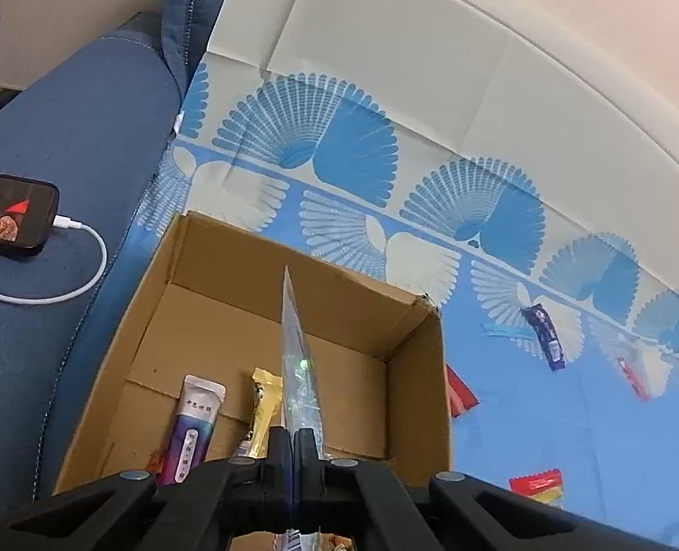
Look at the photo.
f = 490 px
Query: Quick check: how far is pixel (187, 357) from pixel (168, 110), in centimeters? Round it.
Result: 34 cm
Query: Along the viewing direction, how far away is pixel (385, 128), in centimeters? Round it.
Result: 70 cm
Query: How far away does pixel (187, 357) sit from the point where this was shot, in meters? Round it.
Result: 0.46 m
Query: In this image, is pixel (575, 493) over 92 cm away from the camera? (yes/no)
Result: No
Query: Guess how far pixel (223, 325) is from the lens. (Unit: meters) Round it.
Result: 0.50 m
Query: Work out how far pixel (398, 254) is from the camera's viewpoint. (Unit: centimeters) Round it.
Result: 75 cm
